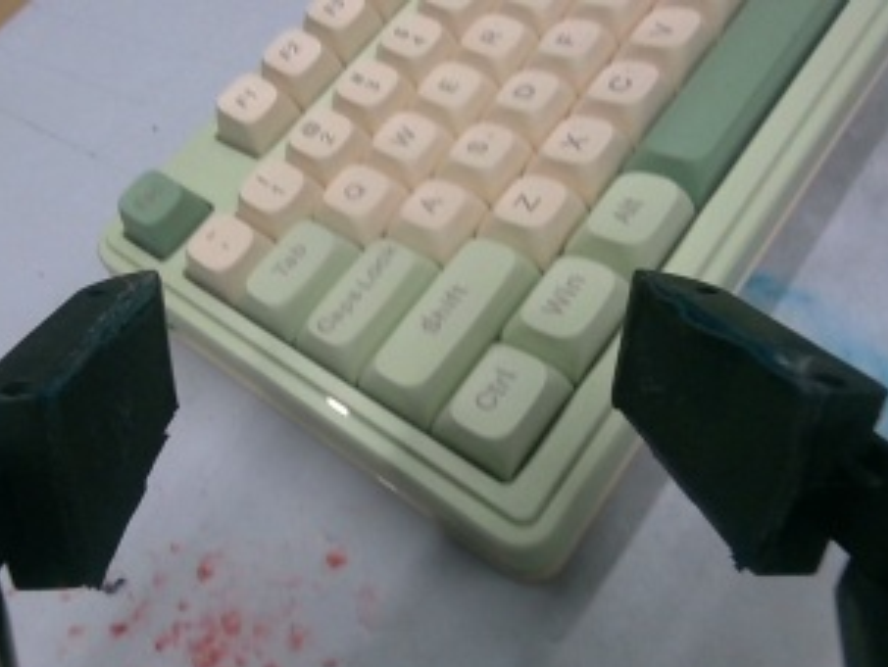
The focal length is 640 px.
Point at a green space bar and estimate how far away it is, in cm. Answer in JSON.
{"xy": [689, 151], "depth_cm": 13.0}
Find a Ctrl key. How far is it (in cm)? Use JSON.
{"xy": [510, 395], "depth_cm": 11.6}
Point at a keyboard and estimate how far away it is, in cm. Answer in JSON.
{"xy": [463, 154], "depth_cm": 14.6}
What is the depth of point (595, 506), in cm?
12.2
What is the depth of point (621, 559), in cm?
12.3
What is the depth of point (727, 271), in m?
0.126
